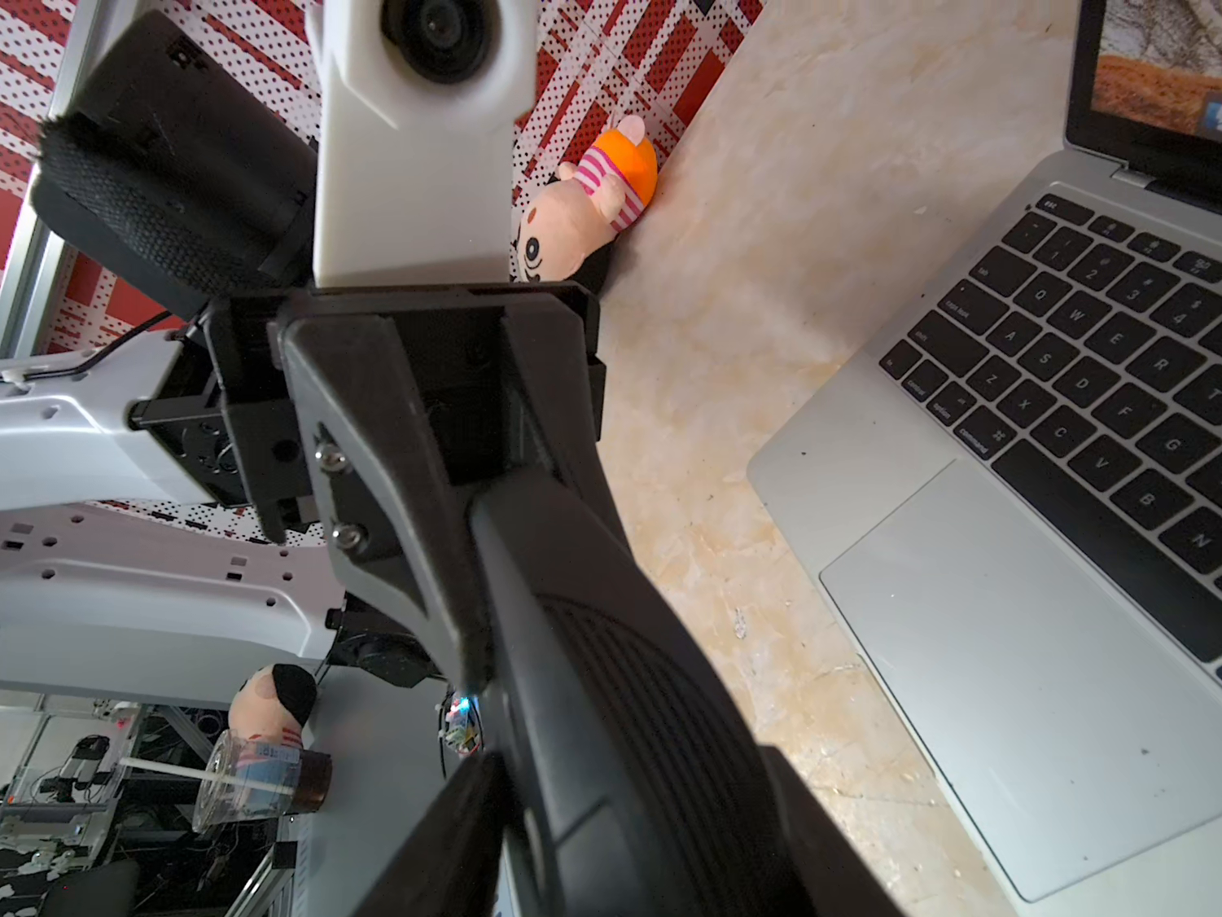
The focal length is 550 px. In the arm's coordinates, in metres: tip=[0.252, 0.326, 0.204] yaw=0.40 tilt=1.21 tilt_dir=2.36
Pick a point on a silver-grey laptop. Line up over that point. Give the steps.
Silver-grey laptop: at (1078, 500)
Spot straight below the gripper: (968, 839)
Gap right in the picture ≈ 0.074 m
Gap up in the picture ≈ 0.102 m
Picture right, in the arm's axes = (cos(yaw), sin(yaw)) = (cos(0.40), sin(0.40)) = (0.921, 0.389)
Picture up, in the arm's axes = (-sin(yaw), cos(yaw)) = (-0.389, 0.921)
Move = gap right × picture right + gap up × picture up = 0.074 × (0.921, 0.389) + 0.102 × (-0.389, 0.921) = (0.028, 0.123) m
New position = tip + move = (0.252, 0.326) + (0.028, 0.123) = (0.280, 0.449) m
Distance to move = √(0.028² + 0.123²) = 0.126 m
Lined up before the move (within 0.02 m)? 0.126 ≥ 0.02, so no
